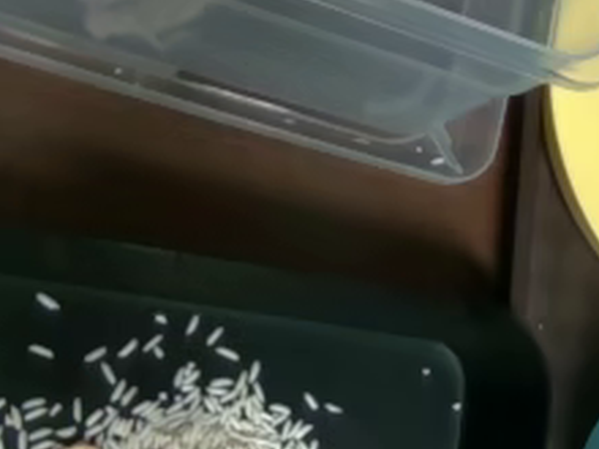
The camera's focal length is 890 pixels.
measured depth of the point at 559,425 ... 12.0 in
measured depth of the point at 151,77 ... 11.1 in
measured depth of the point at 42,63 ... 10.9 in
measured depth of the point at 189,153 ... 11.3 in
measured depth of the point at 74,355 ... 10.5 in
